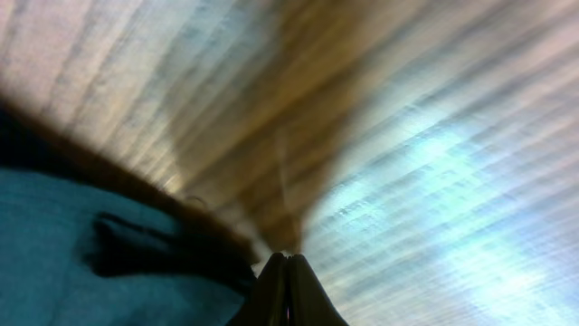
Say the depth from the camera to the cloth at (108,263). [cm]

10.3 centimeters.

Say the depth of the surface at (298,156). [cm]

8.1 centimeters.

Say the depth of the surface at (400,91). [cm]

7.0 centimeters.

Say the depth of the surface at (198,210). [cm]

9.5 centimeters.

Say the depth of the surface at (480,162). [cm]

7.8 centimeters.

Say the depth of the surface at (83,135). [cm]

8.3 centimeters.

